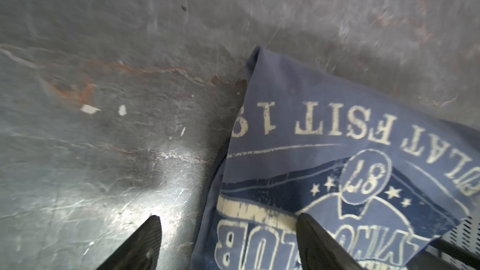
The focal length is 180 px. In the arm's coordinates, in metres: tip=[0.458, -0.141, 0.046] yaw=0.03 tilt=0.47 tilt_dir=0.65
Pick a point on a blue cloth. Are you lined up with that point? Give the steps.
Blue cloth: pixel (334, 154)
Spot straight below the gripper: (227, 232)
Error right in the image ≈ 0.060 m
Error up in the image ≈ 0.035 m
Image right, in the arm's axes = (cos(yaw), sin(yaw)) = (cos(0.03), sin(0.03)) = (1.000, 0.030)
Image up, in the arm's axes = (-sin(yaw), cos(yaw)) = (-0.030, 1.000)
Move = error right × image right + error up × image up = 0.060 × (1.000, 0.030) + 0.035 × (-0.030, 1.000) = (0.059, 0.037) m
Target = tip + move = (0.458, -0.141) + (0.059, 0.037) = (0.517, -0.104) m
Length of the move = √(0.059² + 0.037²) = 0.070 m
Lined up (within 0.02 m)? 0.070 ≥ 0.02, so no
